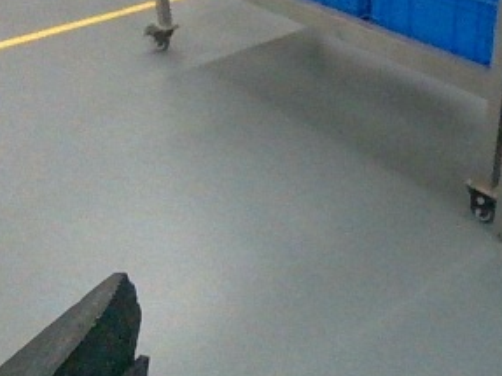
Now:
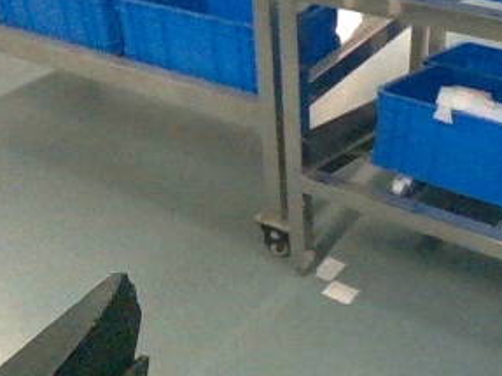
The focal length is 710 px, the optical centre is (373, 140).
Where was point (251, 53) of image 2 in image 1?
[488, 28]
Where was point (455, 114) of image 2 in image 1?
out of view
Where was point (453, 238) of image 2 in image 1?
out of view
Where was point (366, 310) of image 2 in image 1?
out of view
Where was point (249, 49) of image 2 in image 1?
[487, 25]
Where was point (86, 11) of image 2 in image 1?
out of view
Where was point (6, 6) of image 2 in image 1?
out of view
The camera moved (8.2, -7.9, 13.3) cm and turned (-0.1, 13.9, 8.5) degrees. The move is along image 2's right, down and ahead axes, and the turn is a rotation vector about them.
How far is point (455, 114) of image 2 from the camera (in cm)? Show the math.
Same point in image 1: out of view, so can't triangulate
Depth: about 133.9 cm
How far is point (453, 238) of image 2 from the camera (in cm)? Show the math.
Same point in image 1: out of view, so can't triangulate
Depth: about 131.3 cm
